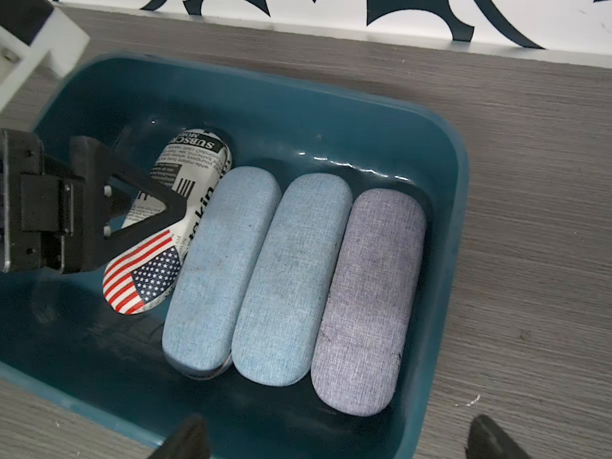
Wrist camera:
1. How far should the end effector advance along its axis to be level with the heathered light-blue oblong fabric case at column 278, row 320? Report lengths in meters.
0.121 m
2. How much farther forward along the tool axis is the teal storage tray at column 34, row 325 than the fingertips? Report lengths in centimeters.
15.5 cm
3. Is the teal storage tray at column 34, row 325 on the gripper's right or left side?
left
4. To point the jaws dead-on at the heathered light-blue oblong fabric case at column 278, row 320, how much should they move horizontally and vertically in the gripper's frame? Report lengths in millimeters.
46 mm to the left and 62 mm down
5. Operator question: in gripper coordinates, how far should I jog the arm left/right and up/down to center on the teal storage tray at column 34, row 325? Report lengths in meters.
0.257 m to the left and 0.096 m down
